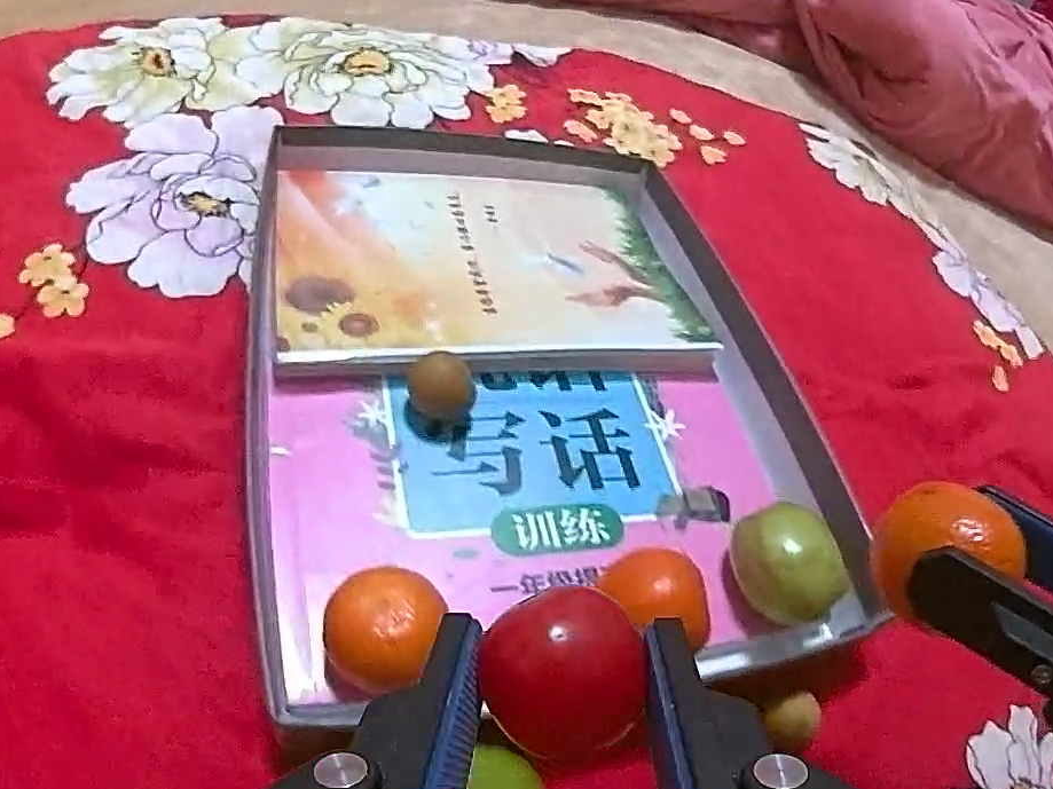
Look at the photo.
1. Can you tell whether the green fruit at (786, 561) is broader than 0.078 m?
No
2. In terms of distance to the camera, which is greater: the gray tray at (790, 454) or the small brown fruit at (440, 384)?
The gray tray
